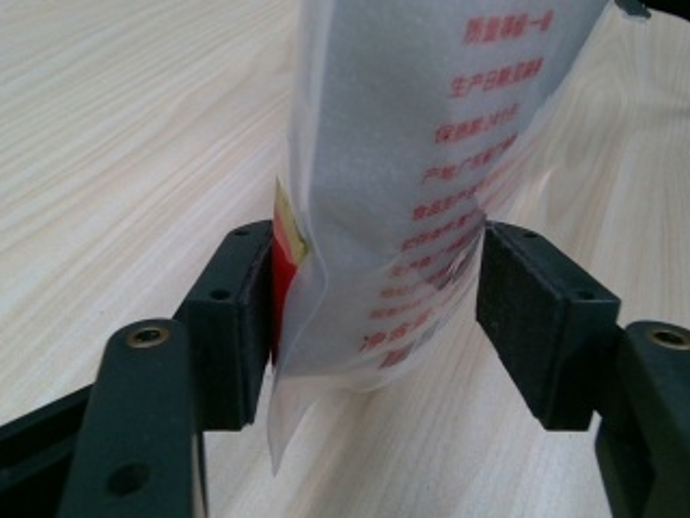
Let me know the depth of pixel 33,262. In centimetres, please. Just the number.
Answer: 18.0
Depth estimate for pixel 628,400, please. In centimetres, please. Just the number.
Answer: 7.0
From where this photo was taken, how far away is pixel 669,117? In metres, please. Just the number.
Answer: 0.296
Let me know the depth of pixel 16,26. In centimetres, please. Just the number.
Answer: 29.8
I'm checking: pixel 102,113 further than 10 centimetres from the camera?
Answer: Yes
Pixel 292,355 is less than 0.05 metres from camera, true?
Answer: No
